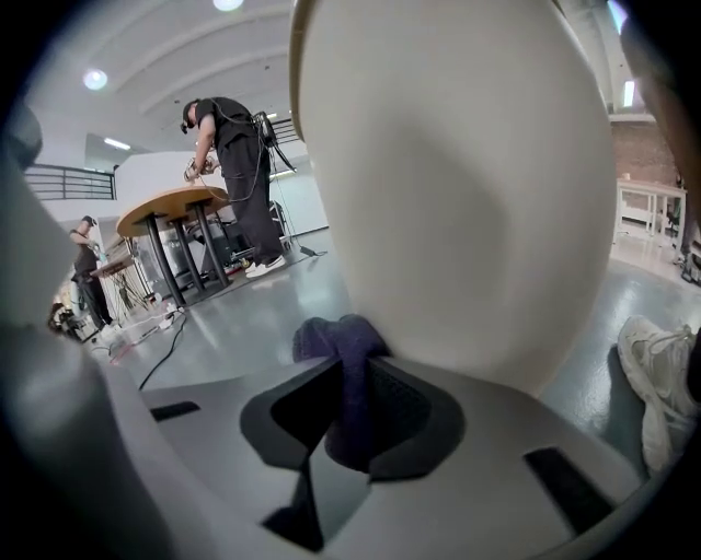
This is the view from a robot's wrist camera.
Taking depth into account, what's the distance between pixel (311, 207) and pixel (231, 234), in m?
4.33 m
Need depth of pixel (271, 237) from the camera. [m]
1.09 m
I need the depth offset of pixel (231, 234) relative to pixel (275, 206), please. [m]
-0.78 m
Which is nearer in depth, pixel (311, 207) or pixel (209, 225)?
pixel (209, 225)
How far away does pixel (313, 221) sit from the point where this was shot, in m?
5.61 m
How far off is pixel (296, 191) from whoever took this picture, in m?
5.16 m
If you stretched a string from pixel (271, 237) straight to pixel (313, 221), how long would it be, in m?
4.87 m
